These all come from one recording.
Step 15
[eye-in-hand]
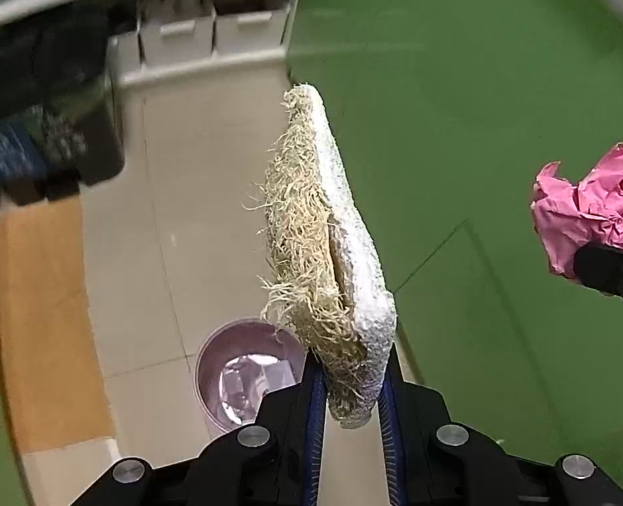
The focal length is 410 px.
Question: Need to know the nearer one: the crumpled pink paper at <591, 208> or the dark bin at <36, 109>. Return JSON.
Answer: {"result": "crumpled pink paper"}

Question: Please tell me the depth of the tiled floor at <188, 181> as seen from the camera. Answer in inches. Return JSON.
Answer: {"result_in": 39.5}

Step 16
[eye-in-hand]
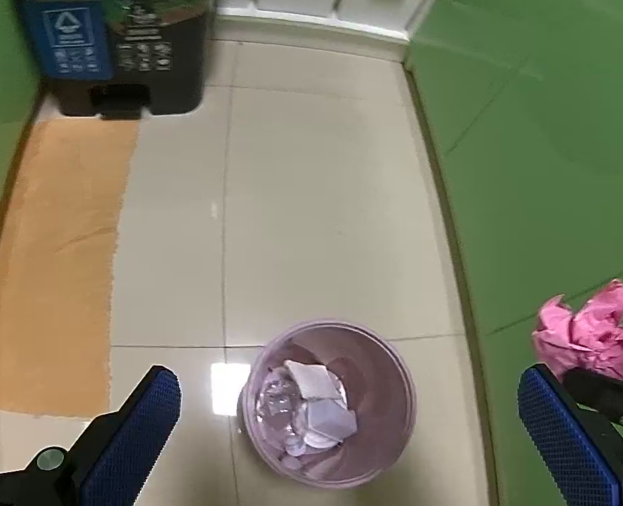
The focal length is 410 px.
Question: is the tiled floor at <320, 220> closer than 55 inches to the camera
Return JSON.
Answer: {"result": true}

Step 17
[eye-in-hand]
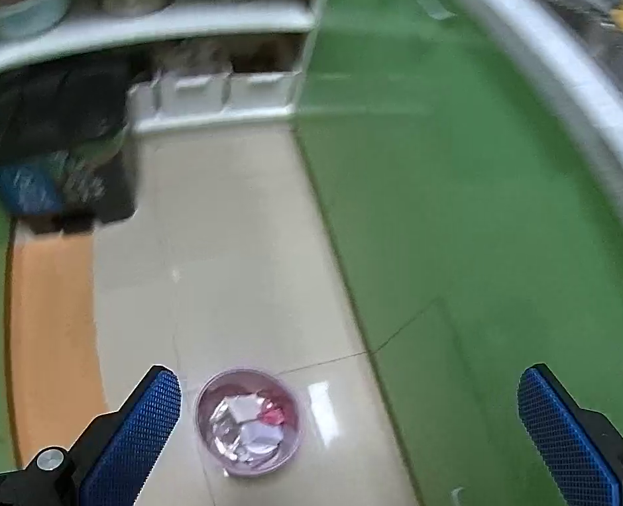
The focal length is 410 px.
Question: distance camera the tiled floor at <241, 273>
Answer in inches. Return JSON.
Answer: {"result_in": 41.8}

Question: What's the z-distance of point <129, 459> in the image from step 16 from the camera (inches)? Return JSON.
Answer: {"result_in": 3.1}

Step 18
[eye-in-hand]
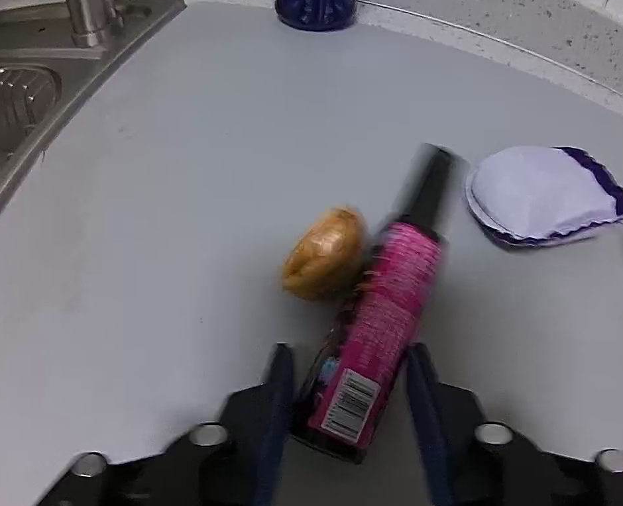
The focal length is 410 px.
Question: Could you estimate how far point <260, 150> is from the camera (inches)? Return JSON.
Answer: {"result_in": 7.2}

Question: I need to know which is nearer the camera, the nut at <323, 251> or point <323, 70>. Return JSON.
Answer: {"result": "nut at <323, 251>"}

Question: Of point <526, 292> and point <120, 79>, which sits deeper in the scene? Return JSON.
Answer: {"result": "point <120, 79>"}

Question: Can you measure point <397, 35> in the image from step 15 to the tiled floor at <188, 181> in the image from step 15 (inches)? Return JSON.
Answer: {"result_in": 25.2}

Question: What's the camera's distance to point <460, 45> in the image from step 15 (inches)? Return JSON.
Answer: {"result_in": 17.8}

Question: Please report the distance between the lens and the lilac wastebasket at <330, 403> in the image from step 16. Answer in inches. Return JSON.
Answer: {"result_in": 23.8}

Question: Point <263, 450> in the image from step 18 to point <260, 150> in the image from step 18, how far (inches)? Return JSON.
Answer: {"result_in": 5.4}

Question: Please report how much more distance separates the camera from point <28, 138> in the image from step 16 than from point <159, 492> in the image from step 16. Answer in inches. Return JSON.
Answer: {"result_in": 7.2}

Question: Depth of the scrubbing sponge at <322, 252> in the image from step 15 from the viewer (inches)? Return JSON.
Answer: {"result_in": 3.4}

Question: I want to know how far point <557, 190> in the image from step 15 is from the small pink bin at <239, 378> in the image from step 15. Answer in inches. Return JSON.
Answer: {"result_in": 28.9}

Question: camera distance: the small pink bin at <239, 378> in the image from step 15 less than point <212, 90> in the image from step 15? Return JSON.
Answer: {"result": true}

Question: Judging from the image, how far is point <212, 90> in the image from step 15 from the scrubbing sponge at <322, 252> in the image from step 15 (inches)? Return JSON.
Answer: {"result_in": 47.4}

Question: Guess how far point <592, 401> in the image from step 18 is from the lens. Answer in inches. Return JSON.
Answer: {"result_in": 5.0}

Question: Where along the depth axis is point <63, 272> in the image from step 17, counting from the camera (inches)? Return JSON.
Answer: {"result_in": 38.0}

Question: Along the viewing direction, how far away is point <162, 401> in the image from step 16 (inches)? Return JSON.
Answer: {"result_in": 3.9}

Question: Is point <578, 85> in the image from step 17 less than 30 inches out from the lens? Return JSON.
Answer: {"result": true}

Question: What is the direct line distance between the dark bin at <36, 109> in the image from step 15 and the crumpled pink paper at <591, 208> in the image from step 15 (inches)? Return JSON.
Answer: {"result_in": 35.1}

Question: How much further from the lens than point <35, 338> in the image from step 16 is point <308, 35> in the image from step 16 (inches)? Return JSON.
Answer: {"result_in": 14.8}

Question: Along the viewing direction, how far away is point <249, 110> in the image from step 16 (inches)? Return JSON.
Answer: {"result_in": 34.1}

